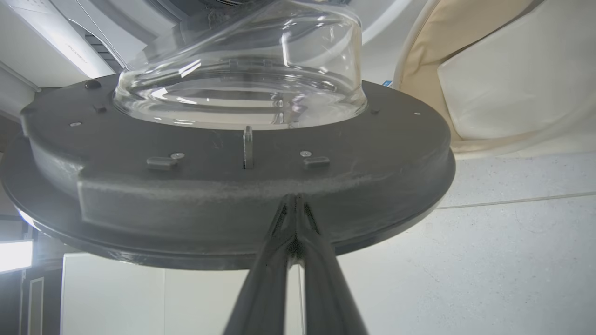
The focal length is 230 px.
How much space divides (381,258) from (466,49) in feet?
2.39

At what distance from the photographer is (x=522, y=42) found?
0.34 metres

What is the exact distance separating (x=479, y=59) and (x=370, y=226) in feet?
1.44

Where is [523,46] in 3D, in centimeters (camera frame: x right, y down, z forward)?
(35.1, -18.6, 33.6)

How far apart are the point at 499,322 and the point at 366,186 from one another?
56.5 cm

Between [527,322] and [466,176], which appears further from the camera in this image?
[466,176]

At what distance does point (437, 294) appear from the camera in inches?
23.33

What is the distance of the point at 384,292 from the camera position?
0.83 meters

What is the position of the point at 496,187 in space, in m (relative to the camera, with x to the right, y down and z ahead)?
(0.401, 0.041, 0.451)

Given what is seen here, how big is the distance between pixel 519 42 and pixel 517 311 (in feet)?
1.55

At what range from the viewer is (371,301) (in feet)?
3.01

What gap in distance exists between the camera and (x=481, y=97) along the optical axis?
1.254ft

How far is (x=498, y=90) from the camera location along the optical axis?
0.36 meters

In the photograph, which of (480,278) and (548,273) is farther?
(480,278)

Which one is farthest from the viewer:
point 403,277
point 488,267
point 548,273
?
point 403,277

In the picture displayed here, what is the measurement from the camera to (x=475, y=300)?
0.49 meters

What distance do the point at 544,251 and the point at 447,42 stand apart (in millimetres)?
389

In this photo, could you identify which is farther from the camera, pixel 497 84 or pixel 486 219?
pixel 486 219

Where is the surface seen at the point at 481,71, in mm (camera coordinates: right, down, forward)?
(316, -163, 382)

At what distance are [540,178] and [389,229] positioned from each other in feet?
1.44

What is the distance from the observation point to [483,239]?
47.6cm

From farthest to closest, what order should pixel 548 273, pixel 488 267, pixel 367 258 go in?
pixel 367 258 → pixel 488 267 → pixel 548 273

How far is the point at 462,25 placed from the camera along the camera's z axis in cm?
35.3
